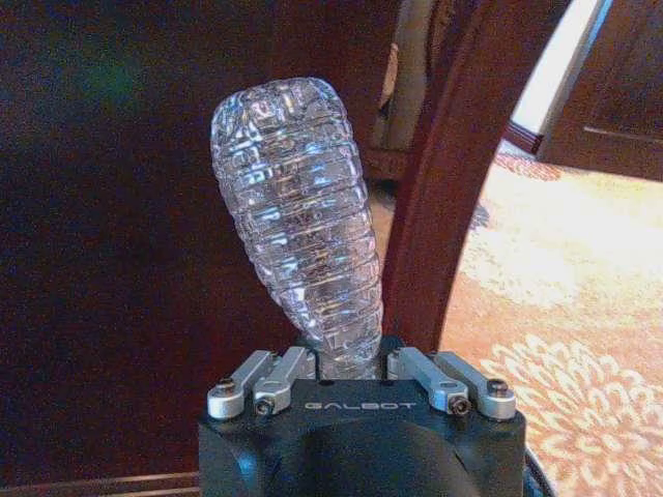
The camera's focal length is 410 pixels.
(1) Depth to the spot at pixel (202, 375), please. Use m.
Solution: Looks like 0.549 m.
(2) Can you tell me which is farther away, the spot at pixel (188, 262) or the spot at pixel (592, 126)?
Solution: I think the spot at pixel (592, 126).
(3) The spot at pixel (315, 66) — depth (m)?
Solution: The camera is 0.624 m from the spot at pixel (315, 66).
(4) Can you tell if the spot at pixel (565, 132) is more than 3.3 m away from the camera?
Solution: Nope
